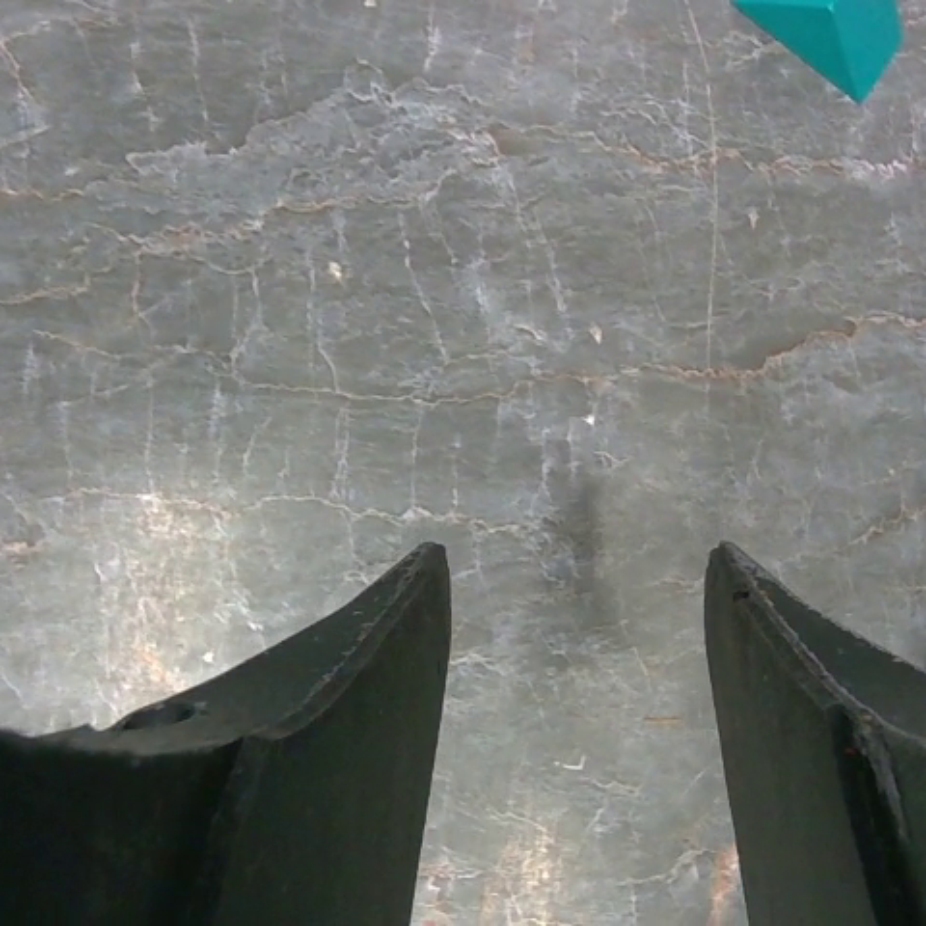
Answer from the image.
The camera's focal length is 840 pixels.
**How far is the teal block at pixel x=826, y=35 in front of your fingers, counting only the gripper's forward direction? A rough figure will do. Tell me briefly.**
Approximately 157mm.

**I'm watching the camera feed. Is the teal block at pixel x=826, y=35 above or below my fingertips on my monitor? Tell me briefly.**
In the shot, the teal block at pixel x=826, y=35 is above the fingertips.

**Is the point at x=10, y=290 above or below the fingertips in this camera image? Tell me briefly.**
In the camera image, the point at x=10, y=290 is above the fingertips.

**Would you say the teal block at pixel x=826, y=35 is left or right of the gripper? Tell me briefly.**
Should be right.

